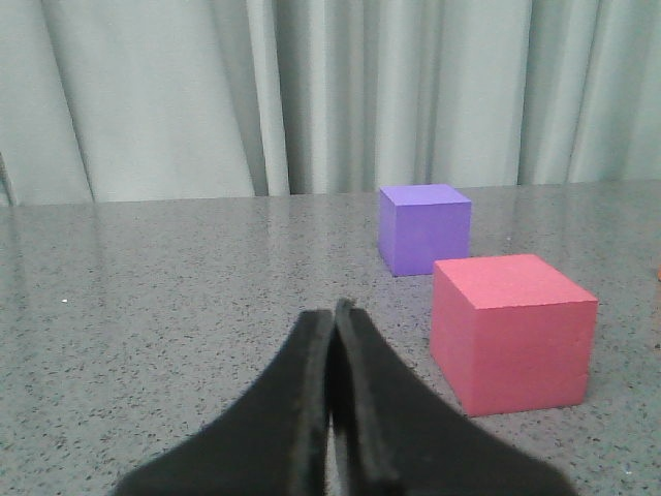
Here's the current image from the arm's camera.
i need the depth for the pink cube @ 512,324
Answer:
23.5 cm
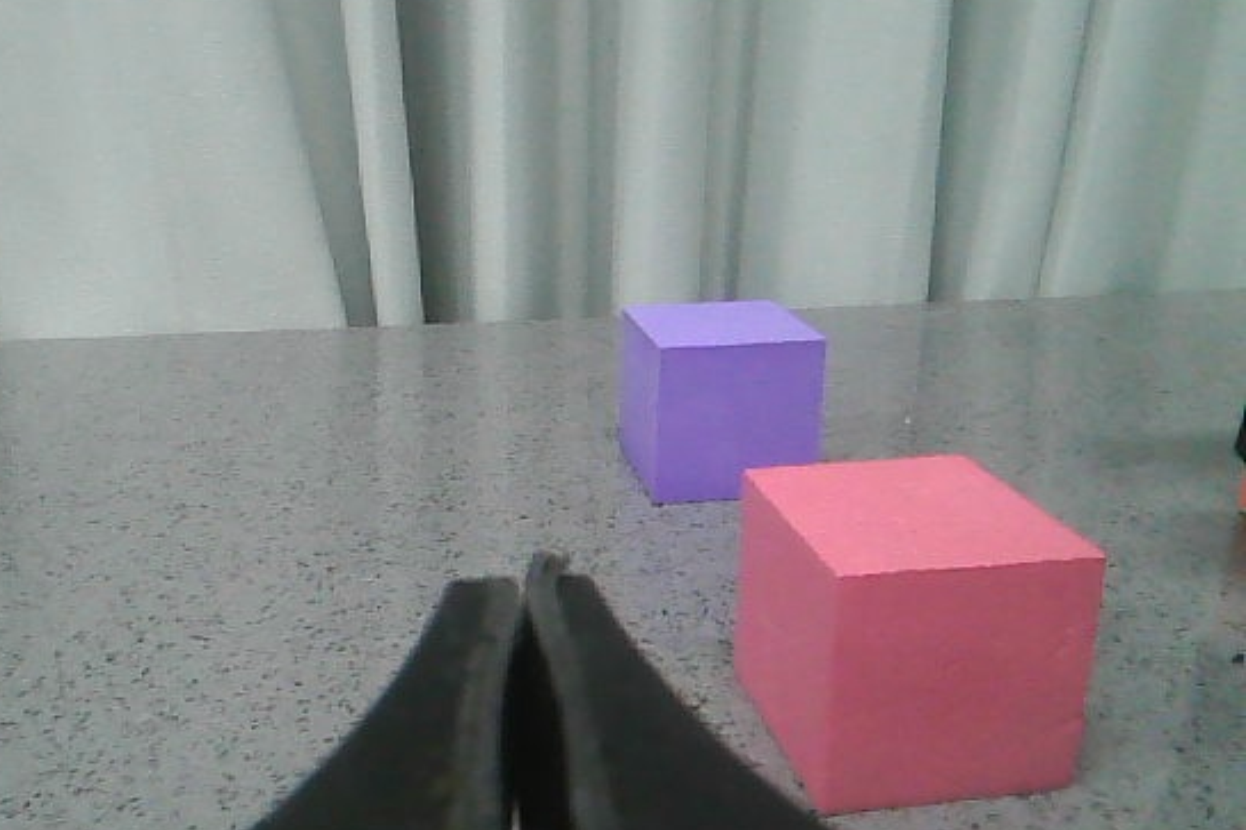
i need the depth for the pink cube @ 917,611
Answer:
23.5 cm
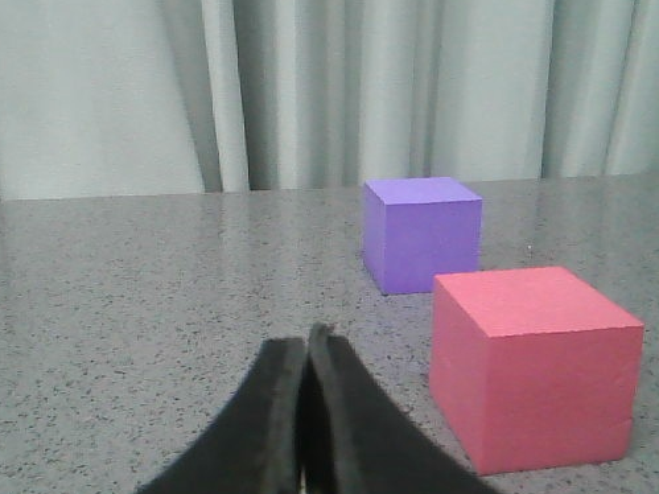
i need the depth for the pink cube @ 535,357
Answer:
23.5 cm
